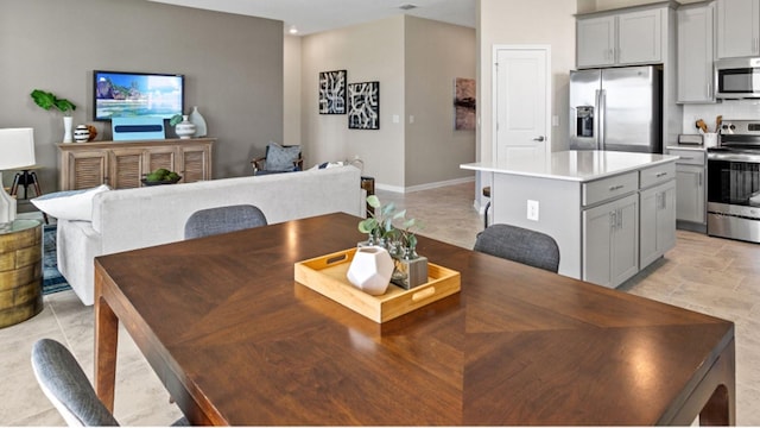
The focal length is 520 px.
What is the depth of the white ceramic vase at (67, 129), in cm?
605.5
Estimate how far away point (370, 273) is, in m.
1.32
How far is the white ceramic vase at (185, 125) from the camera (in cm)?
683.2
